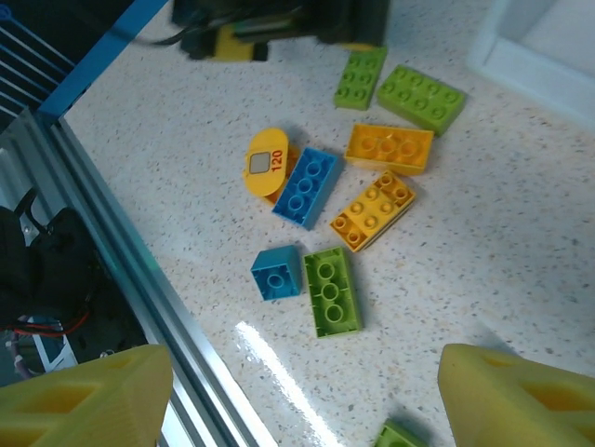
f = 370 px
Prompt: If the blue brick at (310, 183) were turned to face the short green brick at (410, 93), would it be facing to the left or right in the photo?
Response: Right.

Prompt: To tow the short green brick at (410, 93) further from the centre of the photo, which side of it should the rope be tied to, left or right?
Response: Right.

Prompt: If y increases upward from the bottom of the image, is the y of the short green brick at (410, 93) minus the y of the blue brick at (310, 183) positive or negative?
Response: Positive.

